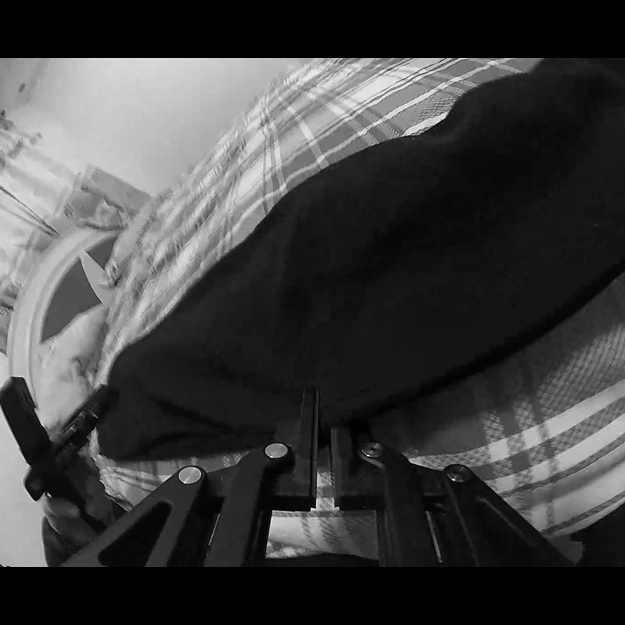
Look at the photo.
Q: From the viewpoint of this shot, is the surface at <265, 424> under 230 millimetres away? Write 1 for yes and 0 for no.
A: 1
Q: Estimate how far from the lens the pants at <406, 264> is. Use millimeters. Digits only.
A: 110
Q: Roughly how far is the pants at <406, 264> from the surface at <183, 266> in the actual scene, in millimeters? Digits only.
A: 343
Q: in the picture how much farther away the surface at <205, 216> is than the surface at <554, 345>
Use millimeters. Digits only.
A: 325
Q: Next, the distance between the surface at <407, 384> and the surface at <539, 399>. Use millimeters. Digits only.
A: 49
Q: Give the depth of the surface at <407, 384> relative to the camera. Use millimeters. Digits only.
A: 94
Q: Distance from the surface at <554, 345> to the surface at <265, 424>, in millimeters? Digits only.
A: 134
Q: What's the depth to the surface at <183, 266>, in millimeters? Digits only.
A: 366
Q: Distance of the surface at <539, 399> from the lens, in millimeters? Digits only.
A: 65
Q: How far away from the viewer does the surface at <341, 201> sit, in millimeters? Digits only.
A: 125
